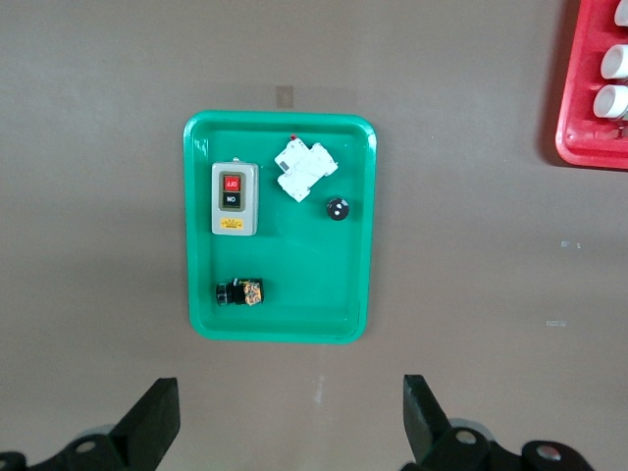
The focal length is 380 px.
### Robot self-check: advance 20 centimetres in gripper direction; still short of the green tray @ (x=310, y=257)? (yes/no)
yes

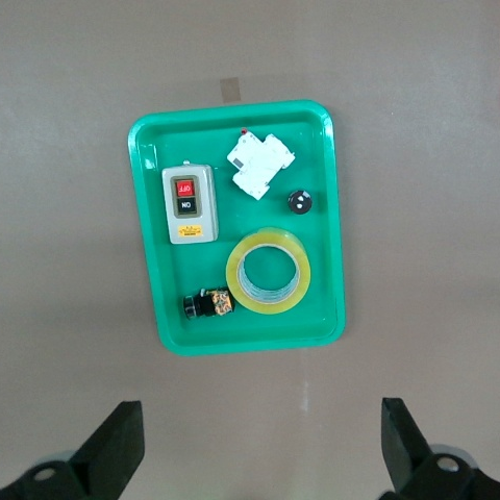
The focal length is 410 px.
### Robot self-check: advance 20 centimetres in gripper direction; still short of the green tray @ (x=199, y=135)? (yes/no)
yes

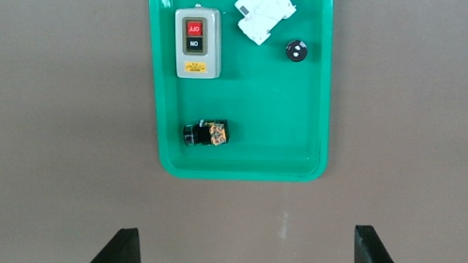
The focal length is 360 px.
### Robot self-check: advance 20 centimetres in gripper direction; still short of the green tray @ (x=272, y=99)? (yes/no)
yes

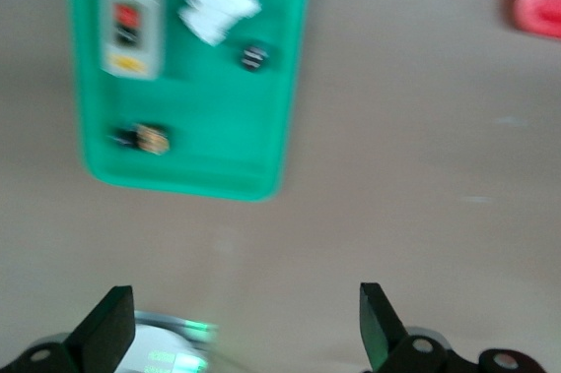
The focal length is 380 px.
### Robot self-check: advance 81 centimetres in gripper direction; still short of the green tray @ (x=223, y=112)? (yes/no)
no

